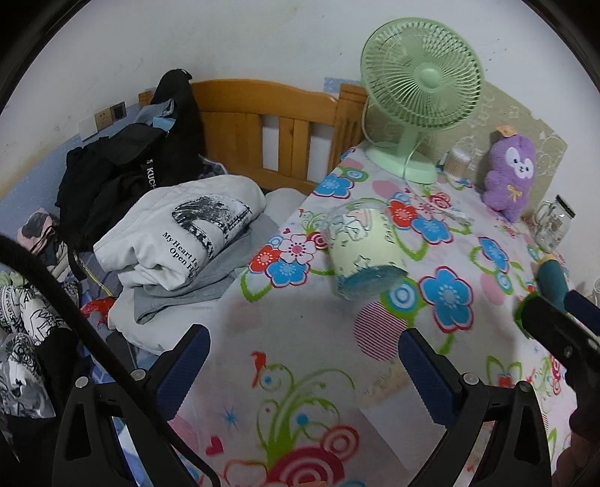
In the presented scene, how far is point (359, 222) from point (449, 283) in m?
0.155

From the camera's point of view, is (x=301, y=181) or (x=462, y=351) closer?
(x=462, y=351)

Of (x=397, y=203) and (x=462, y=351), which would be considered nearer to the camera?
(x=462, y=351)

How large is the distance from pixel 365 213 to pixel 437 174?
16.50 inches

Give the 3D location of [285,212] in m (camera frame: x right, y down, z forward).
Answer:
(-0.039, -0.115, 0.540)

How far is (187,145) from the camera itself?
0.619m

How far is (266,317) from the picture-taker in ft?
0.668

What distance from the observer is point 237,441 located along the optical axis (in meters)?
0.130

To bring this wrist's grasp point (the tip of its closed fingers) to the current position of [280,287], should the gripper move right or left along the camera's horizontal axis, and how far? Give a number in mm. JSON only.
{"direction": "left", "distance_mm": 21}

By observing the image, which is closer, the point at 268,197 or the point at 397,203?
the point at 397,203

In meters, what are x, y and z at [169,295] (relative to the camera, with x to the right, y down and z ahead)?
(-0.227, 0.058, 0.345)

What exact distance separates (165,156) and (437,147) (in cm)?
77.6

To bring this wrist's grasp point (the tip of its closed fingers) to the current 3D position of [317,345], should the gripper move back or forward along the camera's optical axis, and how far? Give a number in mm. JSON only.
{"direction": "forward", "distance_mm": 59}

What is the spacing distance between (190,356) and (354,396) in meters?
0.137

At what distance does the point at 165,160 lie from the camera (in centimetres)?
57.3

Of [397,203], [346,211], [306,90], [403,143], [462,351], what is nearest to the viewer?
[462,351]

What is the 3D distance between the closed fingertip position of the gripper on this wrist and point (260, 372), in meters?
0.076

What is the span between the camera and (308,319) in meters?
0.206

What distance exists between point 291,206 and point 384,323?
0.413 m

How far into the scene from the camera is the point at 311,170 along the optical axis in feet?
2.221

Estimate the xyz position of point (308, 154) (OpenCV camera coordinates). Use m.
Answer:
(0.019, -0.320, 0.635)

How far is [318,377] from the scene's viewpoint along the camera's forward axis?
0.563 feet

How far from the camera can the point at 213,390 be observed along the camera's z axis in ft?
0.508

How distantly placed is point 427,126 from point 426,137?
196mm

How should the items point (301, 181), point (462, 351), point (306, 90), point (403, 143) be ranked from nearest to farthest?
point (462, 351) < point (403, 143) < point (306, 90) < point (301, 181)

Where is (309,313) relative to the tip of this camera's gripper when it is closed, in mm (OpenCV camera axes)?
(7, 13, 80)

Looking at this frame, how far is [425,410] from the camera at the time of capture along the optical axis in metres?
0.150
